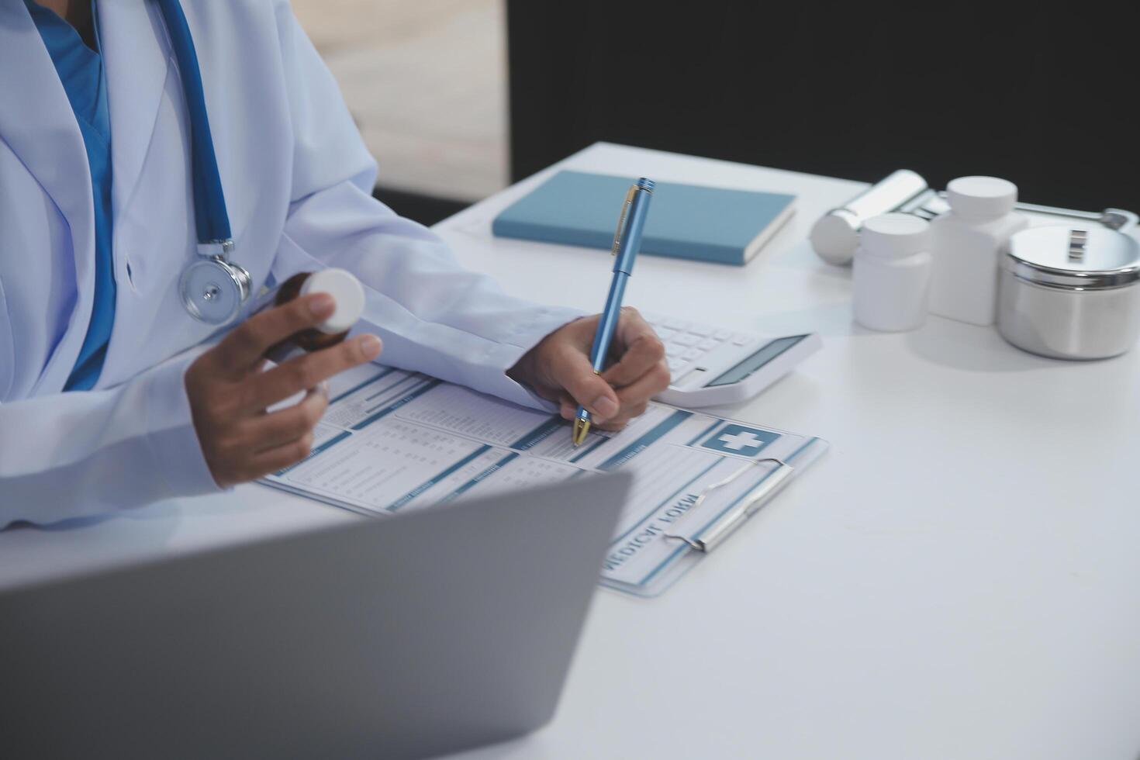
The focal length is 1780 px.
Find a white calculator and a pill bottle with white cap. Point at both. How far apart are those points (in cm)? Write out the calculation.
White calculator: pixel (723, 361), depth ~ 101.3 cm
Pill bottle with white cap: pixel (972, 247), depth ~ 104.6 cm
Difference in the image plane ~ 16.4 cm
Depth difference = 104.6 - 101.3 = 3.3 cm
Straight-line distance = sqrt(difference in the image plane**2 + depth difference**2) = sqrt(16.4**2 + 3.3**2) = 16.7 cm
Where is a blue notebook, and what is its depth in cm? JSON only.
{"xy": [665, 221], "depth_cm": 120.2}
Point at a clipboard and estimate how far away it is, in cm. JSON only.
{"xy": [536, 447], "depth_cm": 93.3}
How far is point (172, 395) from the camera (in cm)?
83.4
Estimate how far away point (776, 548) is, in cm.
85.5
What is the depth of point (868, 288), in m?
1.061
